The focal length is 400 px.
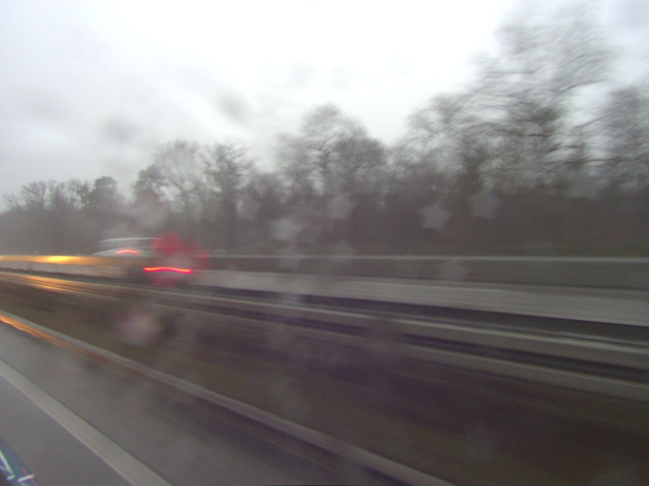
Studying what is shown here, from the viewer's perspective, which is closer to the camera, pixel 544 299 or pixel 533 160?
pixel 544 299

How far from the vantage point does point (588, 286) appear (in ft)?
9.14

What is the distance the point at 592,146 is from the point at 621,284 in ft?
80.1

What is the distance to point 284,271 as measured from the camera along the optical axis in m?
4.46

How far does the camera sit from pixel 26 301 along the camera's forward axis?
10367 mm

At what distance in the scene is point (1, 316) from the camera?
867 centimetres

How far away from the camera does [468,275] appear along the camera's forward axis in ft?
10.6

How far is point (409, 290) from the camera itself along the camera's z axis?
11.9ft

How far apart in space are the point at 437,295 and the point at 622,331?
49.8 inches

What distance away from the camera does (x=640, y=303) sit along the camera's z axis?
2.69 metres

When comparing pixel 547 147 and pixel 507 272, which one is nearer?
pixel 507 272

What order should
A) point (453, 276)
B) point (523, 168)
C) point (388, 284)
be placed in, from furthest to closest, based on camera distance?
point (523, 168)
point (388, 284)
point (453, 276)

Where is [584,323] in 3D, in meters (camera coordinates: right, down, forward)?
(2.07, 0.63, 3.29)

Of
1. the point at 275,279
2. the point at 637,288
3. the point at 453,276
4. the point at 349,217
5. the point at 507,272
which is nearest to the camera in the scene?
the point at 637,288

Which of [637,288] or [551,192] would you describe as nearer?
[637,288]

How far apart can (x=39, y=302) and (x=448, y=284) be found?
38.1 feet

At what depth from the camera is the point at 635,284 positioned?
2563 mm

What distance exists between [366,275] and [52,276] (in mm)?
10163

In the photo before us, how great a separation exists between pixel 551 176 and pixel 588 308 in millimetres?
30320

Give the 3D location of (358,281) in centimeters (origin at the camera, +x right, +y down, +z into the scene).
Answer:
(33, 37, 395)

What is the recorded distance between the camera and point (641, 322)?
302cm

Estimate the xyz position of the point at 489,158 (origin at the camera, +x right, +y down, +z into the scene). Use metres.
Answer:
(11.32, -5.60, 28.02)

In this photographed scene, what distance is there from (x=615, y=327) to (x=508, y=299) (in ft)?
2.51
